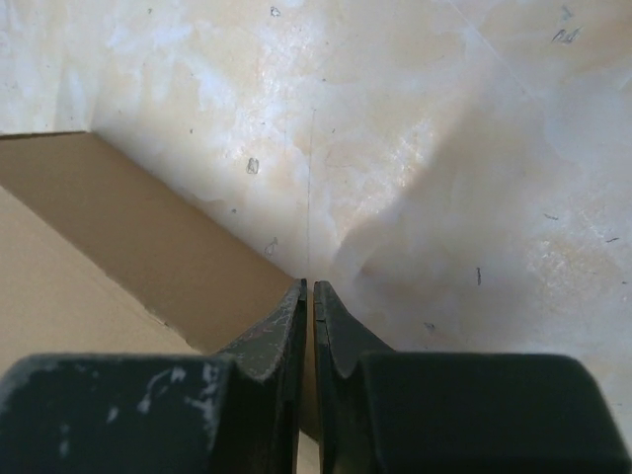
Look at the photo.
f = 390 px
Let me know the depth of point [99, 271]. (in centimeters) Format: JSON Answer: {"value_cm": 14.1}
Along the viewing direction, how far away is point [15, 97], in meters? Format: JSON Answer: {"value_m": 0.224}
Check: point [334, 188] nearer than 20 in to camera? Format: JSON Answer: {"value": true}
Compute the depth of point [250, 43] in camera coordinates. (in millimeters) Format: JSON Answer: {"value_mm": 156}
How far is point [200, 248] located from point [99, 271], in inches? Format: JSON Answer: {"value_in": 1.7}
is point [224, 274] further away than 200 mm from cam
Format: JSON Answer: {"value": false}
